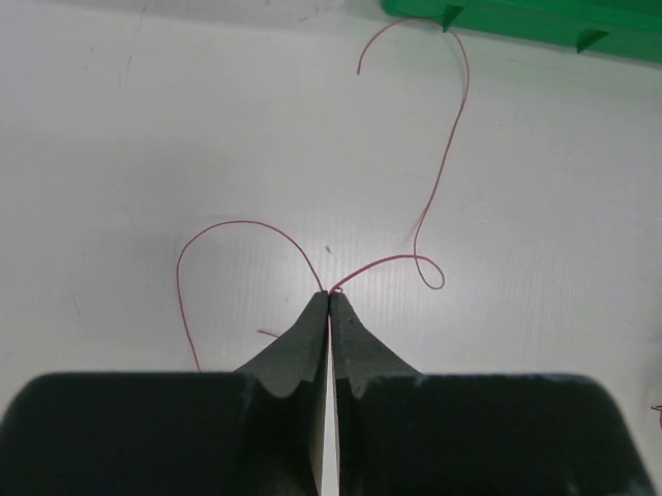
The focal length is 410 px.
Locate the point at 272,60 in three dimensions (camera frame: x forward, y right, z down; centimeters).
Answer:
(30.5, -4.6, -14.7)

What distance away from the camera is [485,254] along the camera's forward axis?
343 mm

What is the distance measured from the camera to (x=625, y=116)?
0.367 metres

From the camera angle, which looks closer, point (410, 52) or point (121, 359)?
point (121, 359)

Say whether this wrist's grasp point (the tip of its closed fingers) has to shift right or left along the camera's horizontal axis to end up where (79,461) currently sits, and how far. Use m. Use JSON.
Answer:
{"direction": "left", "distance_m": 0.017}

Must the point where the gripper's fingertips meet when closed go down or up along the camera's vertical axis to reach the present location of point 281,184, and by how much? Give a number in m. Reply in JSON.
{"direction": "up", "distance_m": 0.070}

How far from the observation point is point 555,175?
354 mm

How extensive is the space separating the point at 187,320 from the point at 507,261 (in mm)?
265

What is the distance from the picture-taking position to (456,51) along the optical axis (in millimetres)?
333

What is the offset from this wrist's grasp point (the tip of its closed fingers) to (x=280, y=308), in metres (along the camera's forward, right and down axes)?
(0.162, -0.038, 0.024)

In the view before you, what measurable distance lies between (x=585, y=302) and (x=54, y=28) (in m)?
0.474

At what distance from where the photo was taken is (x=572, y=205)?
0.359m

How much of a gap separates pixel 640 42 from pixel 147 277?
0.430 m

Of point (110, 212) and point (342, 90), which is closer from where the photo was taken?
point (110, 212)

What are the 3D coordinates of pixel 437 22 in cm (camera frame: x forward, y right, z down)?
(32.2, 8.3, -18.6)

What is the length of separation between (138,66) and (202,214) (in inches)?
4.49

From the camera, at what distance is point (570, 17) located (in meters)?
0.286

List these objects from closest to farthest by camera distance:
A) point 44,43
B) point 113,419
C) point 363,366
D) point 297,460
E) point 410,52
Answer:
point 113,419 → point 297,460 → point 363,366 → point 44,43 → point 410,52

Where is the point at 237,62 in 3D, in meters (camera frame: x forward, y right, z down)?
(0.300, -0.071, -0.143)

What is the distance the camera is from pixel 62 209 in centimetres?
28.1

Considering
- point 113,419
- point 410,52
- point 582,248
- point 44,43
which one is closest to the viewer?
point 113,419

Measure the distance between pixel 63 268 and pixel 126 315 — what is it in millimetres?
54

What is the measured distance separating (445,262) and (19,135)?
1.070ft

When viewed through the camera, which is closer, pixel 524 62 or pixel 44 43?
pixel 44 43

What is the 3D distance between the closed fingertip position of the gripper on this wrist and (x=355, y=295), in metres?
0.174

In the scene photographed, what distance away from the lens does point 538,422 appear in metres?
0.030

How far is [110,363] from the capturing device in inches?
11.40
